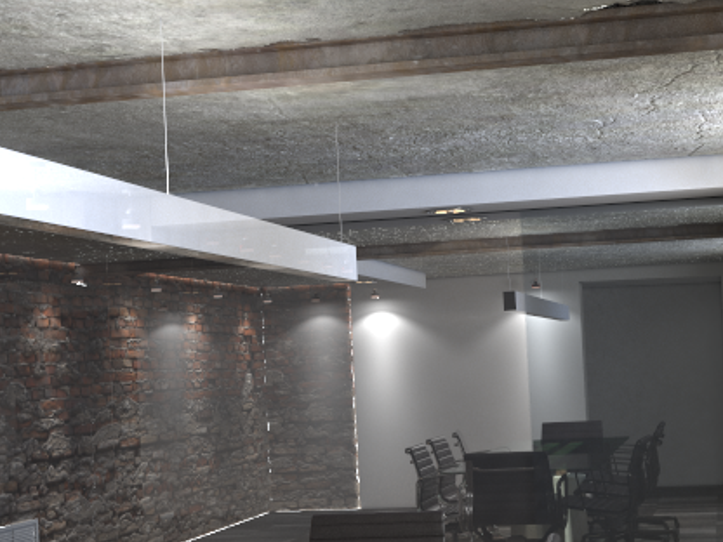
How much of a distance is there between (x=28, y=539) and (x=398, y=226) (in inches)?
91.4

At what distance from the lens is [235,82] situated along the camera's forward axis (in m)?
3.84

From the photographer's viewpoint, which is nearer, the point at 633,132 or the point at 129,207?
the point at 129,207

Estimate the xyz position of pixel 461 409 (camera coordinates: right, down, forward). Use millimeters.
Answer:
(451, 623, 6926)

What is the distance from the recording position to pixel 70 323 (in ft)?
24.2

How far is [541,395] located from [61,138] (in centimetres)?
264

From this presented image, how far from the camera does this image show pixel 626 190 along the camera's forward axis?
6400mm

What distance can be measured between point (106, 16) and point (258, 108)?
1.32 meters

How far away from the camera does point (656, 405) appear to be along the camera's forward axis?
6703 mm

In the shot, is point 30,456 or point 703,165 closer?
point 703,165

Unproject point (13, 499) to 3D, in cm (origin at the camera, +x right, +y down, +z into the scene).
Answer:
(-166, 109, 740)

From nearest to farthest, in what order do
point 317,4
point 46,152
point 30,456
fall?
1. point 317,4
2. point 46,152
3. point 30,456

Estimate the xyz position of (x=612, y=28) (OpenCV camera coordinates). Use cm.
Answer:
(60, -58, 367)

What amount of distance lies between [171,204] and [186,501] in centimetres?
404

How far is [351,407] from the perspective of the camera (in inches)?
277

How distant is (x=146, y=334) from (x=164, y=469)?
0.64 meters

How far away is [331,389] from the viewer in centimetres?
707

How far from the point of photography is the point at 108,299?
24.1 feet

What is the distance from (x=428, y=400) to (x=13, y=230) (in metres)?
2.18

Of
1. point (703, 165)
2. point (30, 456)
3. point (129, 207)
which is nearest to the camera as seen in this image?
point (129, 207)

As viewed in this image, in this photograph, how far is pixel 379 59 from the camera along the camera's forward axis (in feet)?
12.5

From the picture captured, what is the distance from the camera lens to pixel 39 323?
7416 mm

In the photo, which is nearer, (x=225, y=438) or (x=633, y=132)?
(x=633, y=132)
